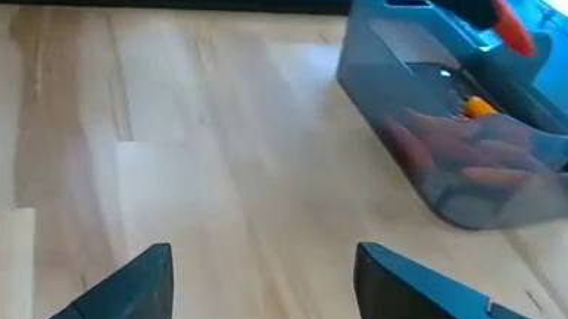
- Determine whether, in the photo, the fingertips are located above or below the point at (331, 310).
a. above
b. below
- a
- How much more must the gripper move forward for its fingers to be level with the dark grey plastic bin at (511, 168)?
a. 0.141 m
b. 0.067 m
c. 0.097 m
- a
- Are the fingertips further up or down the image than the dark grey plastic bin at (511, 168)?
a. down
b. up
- a
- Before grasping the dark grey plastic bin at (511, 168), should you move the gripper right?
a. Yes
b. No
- a
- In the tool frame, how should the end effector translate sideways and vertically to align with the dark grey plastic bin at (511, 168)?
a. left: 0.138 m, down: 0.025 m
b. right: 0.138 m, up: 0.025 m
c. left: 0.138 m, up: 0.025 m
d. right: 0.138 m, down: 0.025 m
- d
